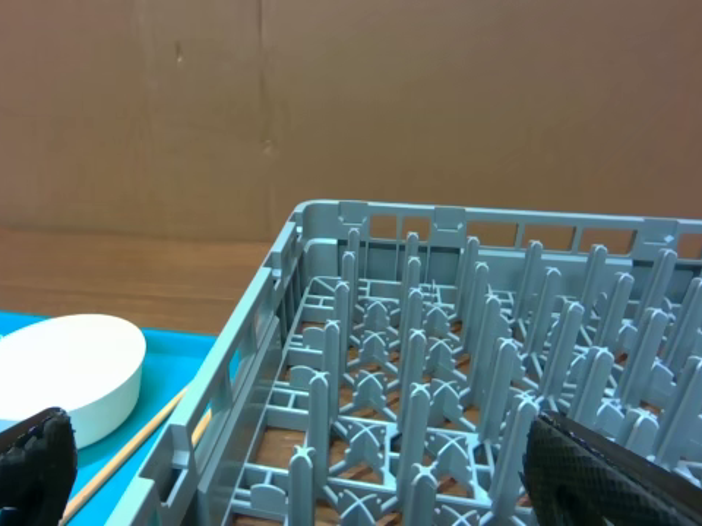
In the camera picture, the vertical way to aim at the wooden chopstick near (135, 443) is down.
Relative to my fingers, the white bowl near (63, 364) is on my left.
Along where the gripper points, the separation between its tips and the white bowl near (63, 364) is 20.3 centimetres.
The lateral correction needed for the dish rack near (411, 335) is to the right.
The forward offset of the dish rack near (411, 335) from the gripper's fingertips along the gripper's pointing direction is 17.6 centimetres.
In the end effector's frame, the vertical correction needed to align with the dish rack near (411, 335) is 9.2 centimetres down.
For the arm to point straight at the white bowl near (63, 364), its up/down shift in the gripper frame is 13.6 centimetres down.
